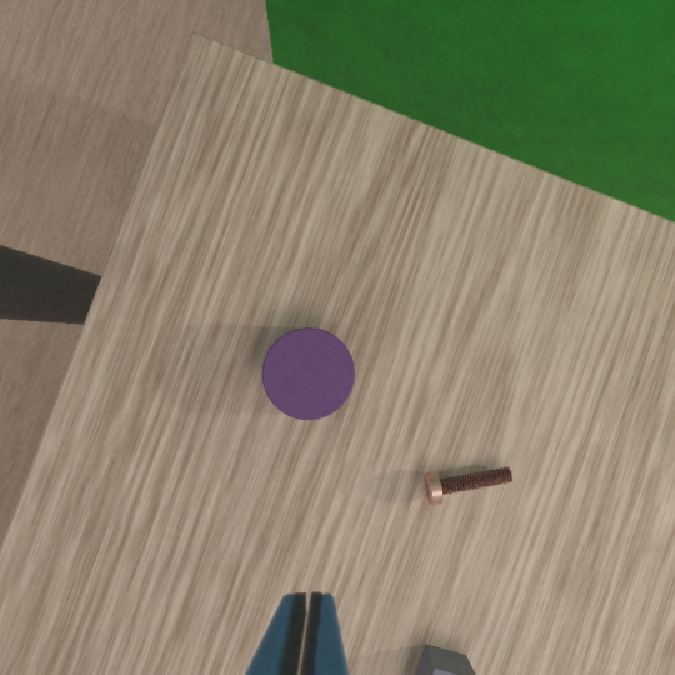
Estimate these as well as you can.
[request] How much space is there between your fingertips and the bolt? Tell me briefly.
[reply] Distance from the fingertips to the bolt: 301 millimeters.
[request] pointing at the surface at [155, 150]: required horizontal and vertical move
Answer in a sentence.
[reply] Before approaching the surface at [155, 150], the arm must first move 130 millimeters to the left and 150 millimeters up.
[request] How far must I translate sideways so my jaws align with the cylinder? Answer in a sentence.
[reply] The left/right gap between the gripper fingers and the cylinder measures 22 millimeters to the left.
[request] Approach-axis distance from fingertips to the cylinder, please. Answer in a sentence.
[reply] To be level with the cylinder, the gripper must still advance 259 millimeters.
